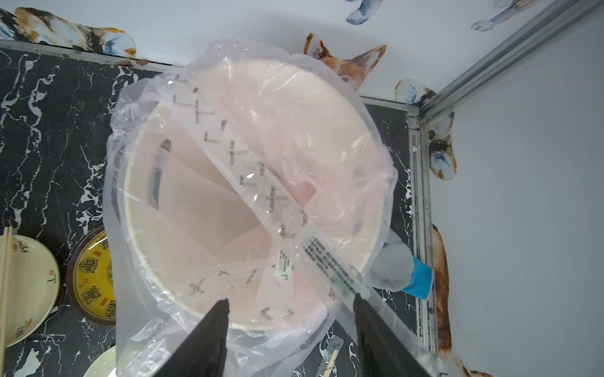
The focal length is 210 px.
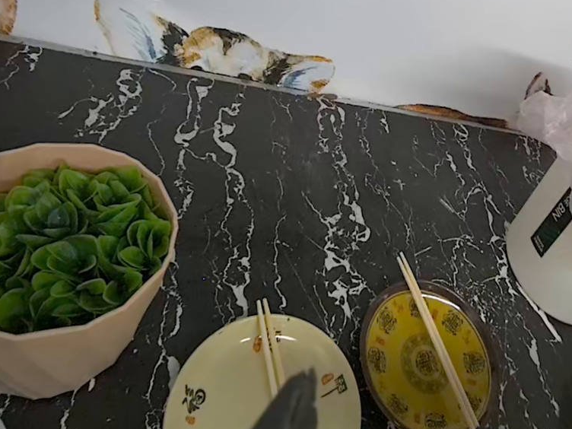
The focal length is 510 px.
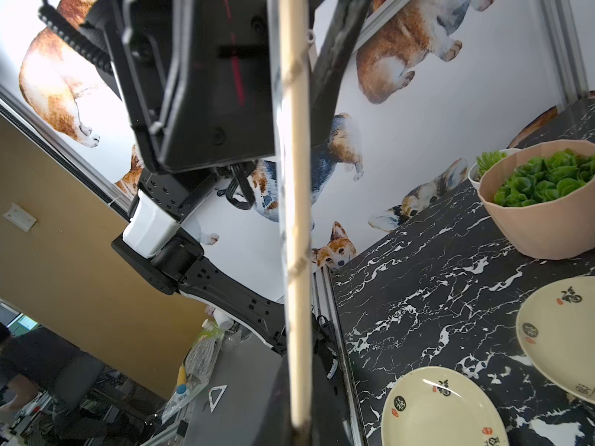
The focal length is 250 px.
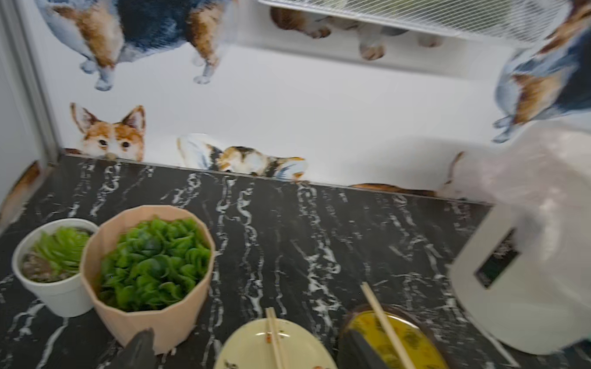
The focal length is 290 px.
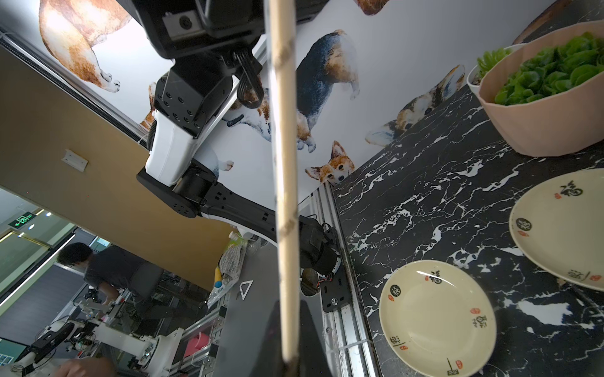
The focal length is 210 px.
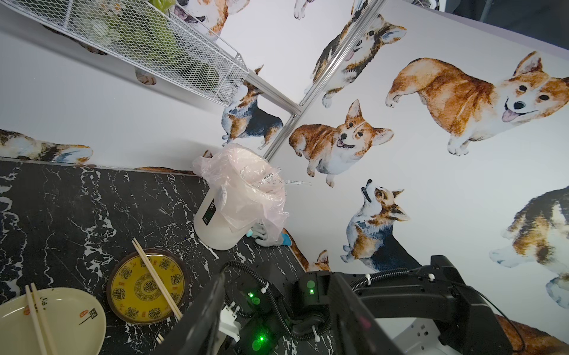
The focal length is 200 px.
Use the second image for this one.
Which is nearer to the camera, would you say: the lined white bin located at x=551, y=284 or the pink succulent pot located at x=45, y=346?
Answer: The pink succulent pot.
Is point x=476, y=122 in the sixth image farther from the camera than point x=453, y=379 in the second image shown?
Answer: Yes.
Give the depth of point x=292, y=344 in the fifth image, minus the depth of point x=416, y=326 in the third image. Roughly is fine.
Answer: -0.38 m.
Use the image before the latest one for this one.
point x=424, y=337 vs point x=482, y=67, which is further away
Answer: Point x=482, y=67.
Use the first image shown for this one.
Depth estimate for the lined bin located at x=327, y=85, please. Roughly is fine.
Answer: Approx. 0.18 m.
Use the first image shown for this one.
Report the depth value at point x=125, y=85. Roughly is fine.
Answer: Approx. 0.40 m.
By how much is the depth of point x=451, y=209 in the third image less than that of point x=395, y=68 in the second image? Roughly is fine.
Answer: 0.14 m.
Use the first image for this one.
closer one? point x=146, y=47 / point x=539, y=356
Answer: Point x=539, y=356.
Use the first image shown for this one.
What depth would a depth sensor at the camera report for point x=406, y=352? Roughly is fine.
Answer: Approx. 0.07 m.
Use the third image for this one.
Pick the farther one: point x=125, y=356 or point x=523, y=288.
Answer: Point x=125, y=356.
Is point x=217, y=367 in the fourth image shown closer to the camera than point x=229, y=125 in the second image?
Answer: Yes.
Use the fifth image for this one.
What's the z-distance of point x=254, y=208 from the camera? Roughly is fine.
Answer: Approx. 0.43 m.
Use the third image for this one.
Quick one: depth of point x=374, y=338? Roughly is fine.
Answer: Approx. 0.48 m.
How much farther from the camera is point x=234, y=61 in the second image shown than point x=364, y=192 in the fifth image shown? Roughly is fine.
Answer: 0.12 m.
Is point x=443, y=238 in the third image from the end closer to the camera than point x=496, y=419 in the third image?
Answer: No.
